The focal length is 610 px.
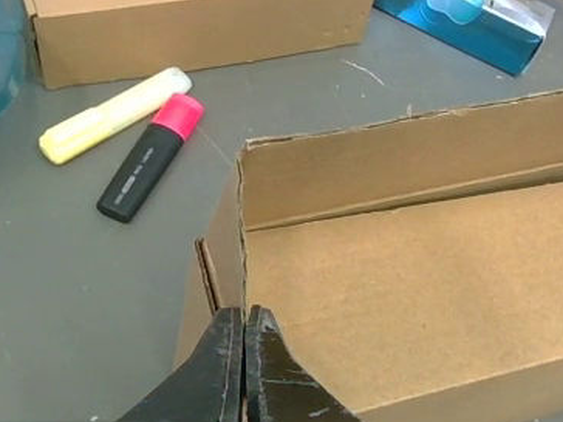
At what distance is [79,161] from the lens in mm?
398

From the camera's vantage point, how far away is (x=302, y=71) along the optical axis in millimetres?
488

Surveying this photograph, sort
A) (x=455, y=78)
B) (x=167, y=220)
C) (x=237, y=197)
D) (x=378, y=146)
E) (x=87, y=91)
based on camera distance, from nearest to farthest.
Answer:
(x=237, y=197)
(x=378, y=146)
(x=167, y=220)
(x=87, y=91)
(x=455, y=78)

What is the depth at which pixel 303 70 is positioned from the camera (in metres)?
0.489

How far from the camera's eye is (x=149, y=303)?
352 mm

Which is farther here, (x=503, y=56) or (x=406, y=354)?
(x=503, y=56)

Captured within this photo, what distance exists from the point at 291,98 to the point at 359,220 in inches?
11.45

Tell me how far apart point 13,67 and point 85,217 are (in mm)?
99

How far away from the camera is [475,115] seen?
17.6cm

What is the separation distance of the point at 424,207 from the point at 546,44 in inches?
17.37

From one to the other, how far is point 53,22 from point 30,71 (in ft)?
0.195

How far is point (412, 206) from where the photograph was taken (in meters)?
0.200

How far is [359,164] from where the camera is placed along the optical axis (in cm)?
17.3

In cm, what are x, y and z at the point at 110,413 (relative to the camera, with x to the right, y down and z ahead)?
(-9.2, 10.9, 31.3)

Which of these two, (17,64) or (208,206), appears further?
(208,206)

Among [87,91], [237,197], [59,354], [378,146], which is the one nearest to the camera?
[237,197]

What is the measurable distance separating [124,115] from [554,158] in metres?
0.287

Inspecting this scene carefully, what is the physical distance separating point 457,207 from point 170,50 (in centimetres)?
29.9

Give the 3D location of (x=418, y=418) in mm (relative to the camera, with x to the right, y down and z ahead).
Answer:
(42, 64, 184)

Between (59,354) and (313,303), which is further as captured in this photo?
(59,354)

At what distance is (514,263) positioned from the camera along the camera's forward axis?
0.642 feet

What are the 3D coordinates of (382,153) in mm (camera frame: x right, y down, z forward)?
(28, -16, 173)

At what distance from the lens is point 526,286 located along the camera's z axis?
192 millimetres
